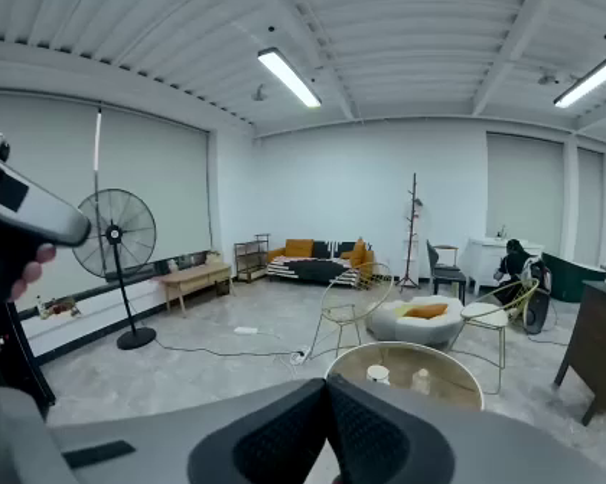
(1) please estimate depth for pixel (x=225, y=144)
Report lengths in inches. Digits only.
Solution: 140.4
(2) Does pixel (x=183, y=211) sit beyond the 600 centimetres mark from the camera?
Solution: No
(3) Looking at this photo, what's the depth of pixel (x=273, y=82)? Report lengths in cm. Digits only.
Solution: 269.4
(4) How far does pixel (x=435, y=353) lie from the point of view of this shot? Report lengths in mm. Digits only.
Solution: 814
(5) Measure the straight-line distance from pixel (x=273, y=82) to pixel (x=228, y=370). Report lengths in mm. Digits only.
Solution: 3345
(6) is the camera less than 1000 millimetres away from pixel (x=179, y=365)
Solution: No
